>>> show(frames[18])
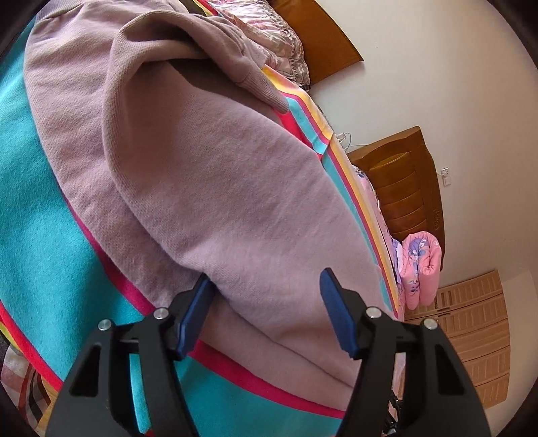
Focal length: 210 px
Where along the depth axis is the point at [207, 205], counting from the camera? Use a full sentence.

The camera's distance to the point at [207, 205] comes out to 0.114 metres.

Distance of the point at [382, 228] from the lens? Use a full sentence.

The estimated depth of the point at [382, 228] from the camera is 1.358 metres.

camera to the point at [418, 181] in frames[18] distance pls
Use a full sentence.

The photo places the point at [418, 181] in frames[18] at a depth of 1.342 metres.

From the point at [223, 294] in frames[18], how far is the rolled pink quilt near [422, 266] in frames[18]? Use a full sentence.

Measured point to point, the point at [223, 294] in frames[18] and the rolled pink quilt near [422, 266] in frames[18] are 1.781 metres apart.

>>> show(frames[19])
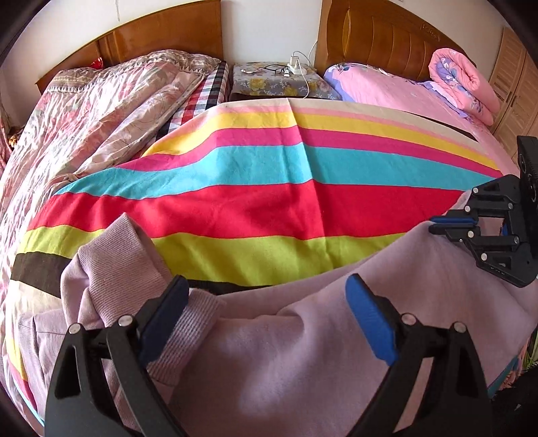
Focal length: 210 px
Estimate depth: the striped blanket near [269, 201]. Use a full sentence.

Measured from the camera, the striped blanket near [269, 201] is 0.201 metres away.

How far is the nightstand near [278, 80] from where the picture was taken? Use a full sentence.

From the look of it, the nightstand near [278, 80] is 0.879 metres from the camera.

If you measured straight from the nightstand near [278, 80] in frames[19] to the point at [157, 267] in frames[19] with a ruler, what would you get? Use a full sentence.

The real-world distance between the nightstand near [278, 80] in frames[19] and the point at [157, 267] in frames[19] is approximately 1.056 metres.

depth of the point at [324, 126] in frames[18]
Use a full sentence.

The point at [324, 126] in frames[18] sits 0.427 metres from the camera.

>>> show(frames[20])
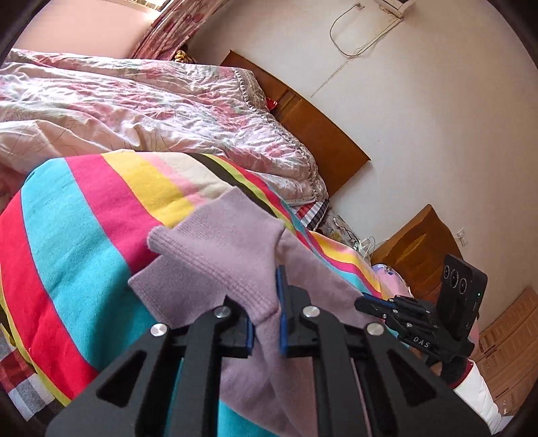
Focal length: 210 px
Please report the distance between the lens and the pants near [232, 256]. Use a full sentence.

The pants near [232, 256] sit 0.106 metres from the camera.

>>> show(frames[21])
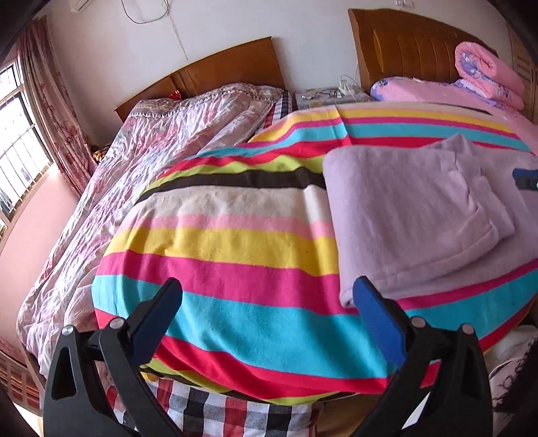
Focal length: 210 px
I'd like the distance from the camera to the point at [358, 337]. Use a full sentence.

The camera depth at the point at [358, 337] is 0.162 metres.

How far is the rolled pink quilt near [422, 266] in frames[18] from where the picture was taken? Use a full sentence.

Along the camera's viewing axis, the rolled pink quilt near [422, 266] in frames[18] is 1.315 metres out.

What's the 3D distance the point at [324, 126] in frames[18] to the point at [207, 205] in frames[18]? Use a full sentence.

The distance of the point at [324, 126] in frames[18] from the point at [207, 205] in frames[18] is about 0.407 metres.

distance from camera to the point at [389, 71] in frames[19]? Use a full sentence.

Seen from the camera, the point at [389, 71] in frames[19] lies at a depth of 0.986 metres.

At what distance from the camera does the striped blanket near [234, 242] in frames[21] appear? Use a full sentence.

The photo places the striped blanket near [234, 242] in frames[21] at a depth of 0.258 metres.

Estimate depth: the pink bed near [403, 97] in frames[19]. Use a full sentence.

The z-distance from the camera to the pink bed near [403, 97] in frames[19] is 0.710 metres.

